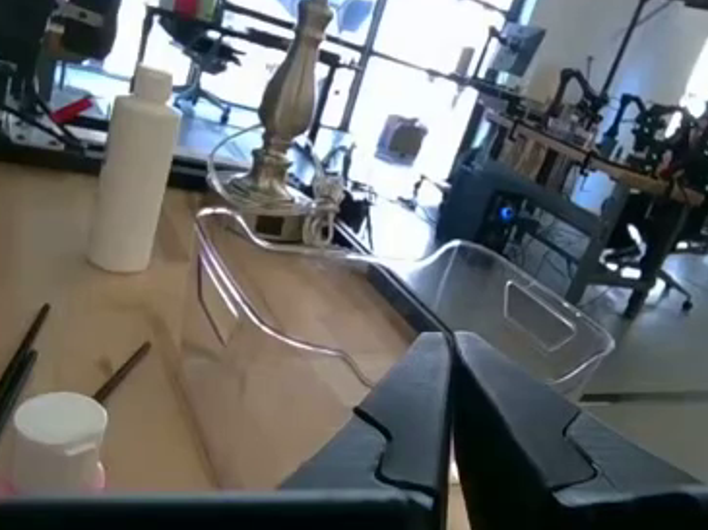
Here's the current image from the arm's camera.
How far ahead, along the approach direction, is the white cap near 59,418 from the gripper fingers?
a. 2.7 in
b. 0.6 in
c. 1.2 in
a. 2.7 in

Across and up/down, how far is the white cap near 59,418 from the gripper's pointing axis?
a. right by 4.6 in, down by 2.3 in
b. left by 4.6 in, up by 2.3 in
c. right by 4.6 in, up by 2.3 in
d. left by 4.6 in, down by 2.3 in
d. left by 4.6 in, down by 2.3 in

